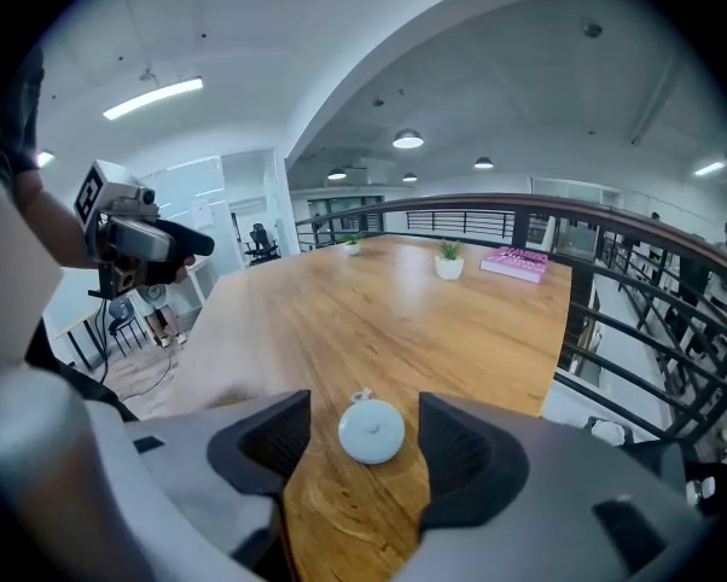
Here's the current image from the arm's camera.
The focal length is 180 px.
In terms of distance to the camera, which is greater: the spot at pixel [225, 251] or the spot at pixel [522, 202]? the spot at pixel [225, 251]
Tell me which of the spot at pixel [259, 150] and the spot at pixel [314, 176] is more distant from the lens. the spot at pixel [314, 176]
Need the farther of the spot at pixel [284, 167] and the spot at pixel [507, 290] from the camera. the spot at pixel [284, 167]
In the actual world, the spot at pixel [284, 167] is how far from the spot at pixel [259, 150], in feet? 1.7 ft
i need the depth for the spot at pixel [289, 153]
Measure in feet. 8.0 ft
